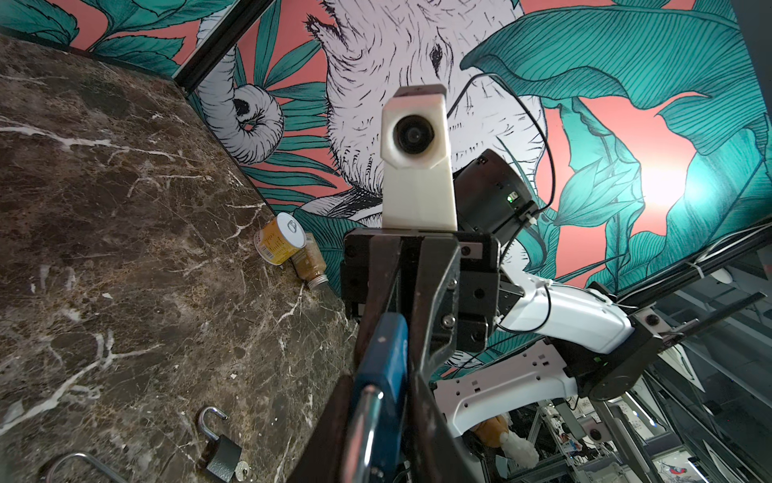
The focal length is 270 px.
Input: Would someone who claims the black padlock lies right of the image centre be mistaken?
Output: yes
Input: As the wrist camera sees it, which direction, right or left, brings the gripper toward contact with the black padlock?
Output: left
